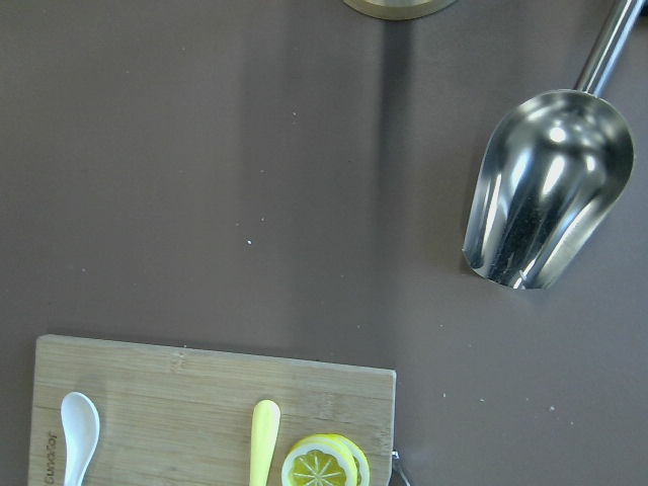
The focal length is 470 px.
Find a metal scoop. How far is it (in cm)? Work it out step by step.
Pixel: (557, 164)
Opposite edges: (519, 106), (624, 184)
Span in the image = √((624 - 519)² + (184 - 106)²) = 131 px
Physical span ≈ 9.0 cm
Distance = focal length · physical span / span in the image = 470 · 9.0 / 131 = 32.3 cm
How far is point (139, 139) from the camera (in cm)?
43.8
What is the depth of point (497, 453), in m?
0.369
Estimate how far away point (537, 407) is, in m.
0.365
